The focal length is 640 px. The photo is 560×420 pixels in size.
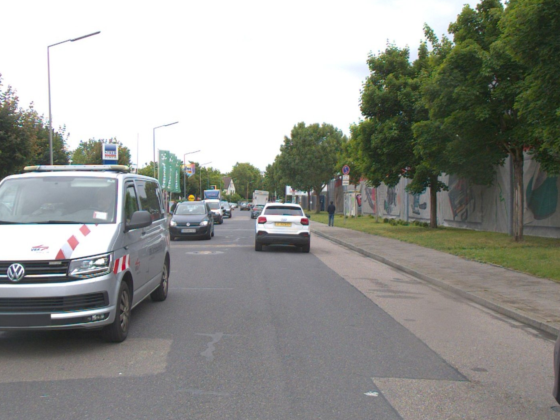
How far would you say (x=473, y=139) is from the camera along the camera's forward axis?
2275 centimetres

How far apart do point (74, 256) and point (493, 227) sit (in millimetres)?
26290

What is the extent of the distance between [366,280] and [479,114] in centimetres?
1018

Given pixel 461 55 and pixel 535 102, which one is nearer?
pixel 535 102

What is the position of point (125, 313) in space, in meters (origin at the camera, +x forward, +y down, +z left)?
(7.17, 1.11, 1.73)

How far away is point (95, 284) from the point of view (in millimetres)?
6766

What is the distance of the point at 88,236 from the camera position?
23.2 feet

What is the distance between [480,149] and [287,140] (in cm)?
5365

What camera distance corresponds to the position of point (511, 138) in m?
21.9

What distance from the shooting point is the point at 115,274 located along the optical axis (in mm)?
6965

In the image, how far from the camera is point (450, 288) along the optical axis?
1283cm

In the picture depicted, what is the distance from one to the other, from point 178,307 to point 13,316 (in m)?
3.15

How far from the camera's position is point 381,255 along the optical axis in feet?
63.7

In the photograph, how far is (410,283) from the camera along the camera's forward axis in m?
13.5

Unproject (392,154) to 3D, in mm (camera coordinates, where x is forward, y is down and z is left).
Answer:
(30910, -2525, -5357)

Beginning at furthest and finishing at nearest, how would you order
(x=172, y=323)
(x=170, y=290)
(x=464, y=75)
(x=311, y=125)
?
(x=311, y=125) → (x=464, y=75) → (x=170, y=290) → (x=172, y=323)

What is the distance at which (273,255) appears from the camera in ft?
62.2

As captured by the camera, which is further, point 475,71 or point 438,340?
point 475,71

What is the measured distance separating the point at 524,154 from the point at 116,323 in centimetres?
1873

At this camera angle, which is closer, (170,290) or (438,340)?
(438,340)

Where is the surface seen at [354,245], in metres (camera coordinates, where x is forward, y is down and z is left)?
(24.16, 1.24, -2.78)

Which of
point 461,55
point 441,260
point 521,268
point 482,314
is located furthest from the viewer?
point 461,55

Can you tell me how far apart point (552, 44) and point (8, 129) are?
21.3m
